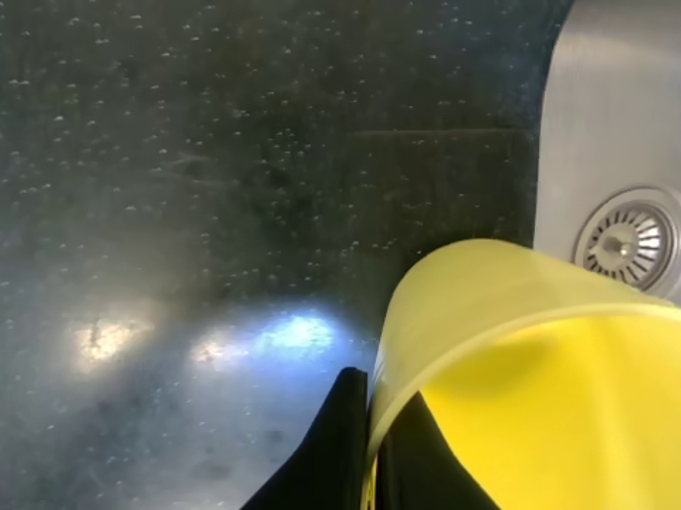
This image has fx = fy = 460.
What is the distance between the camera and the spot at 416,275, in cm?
15.0
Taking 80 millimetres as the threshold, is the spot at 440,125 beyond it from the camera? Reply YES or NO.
YES.
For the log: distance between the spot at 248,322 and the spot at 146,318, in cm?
3.2
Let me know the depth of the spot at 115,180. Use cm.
13.7
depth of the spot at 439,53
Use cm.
14.9
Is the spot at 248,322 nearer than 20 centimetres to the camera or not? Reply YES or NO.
YES.
